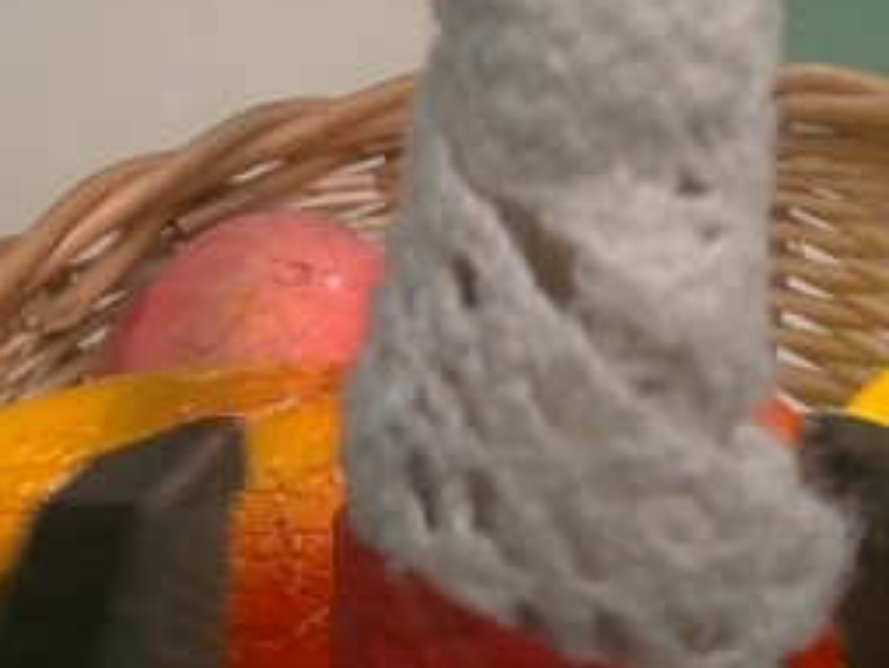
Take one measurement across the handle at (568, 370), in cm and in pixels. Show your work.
Real span: about 1.9 cm
Endpoints: (355, 370), (771, 370)
Span in the image = 771 - 355 = 416 px
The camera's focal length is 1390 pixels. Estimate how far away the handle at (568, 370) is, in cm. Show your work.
Distance = focal length * real span / span in the image = 1390 * 1.9 / 416 = 6.3 cm
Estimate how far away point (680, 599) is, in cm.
6.3
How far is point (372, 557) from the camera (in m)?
0.067
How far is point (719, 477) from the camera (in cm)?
6.2
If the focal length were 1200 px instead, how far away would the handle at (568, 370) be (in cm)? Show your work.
Distance = focal length * real span / span in the image = 1200 * 1.9 / 416 = 5.5 cm
